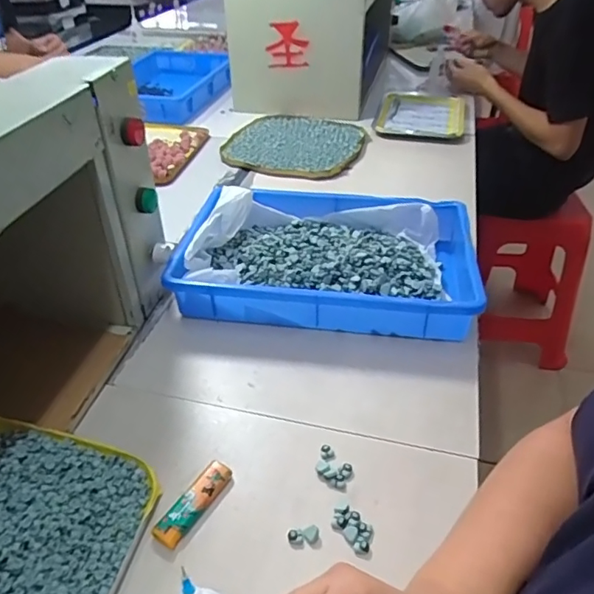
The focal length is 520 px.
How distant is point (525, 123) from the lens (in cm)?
124.8

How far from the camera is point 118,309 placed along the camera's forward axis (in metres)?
0.608

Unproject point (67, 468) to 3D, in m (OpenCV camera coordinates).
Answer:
(-0.199, 0.149, 0.454)

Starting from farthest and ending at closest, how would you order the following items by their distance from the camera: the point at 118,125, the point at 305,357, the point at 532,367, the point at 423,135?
the point at 532,367 → the point at 423,135 → the point at 305,357 → the point at 118,125

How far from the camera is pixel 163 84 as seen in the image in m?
1.454

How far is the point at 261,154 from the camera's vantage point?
1.022 metres

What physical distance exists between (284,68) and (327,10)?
0.529 ft

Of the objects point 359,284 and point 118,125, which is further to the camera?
point 359,284

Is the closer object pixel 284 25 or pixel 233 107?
pixel 284 25

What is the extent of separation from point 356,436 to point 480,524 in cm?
17.3

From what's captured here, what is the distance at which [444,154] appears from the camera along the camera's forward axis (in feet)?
3.537

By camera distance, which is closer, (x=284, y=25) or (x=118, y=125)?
(x=118, y=125)

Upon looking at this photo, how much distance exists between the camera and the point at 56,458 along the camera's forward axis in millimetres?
460

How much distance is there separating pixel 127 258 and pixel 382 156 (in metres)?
0.663

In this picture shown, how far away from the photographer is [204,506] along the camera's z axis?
439 millimetres

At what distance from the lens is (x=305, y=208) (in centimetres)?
77.4

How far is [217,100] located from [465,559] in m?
1.188

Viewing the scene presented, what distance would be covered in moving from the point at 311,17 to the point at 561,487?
3.415ft

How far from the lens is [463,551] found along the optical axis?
0.327m

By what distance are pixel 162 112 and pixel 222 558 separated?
1021 mm

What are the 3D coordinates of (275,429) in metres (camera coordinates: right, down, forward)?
(-0.020, 0.129, 0.509)

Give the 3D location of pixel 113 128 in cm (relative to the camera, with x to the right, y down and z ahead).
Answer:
(-18.1, -16.6, 51.7)

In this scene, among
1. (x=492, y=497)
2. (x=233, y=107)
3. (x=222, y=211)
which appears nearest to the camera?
(x=492, y=497)
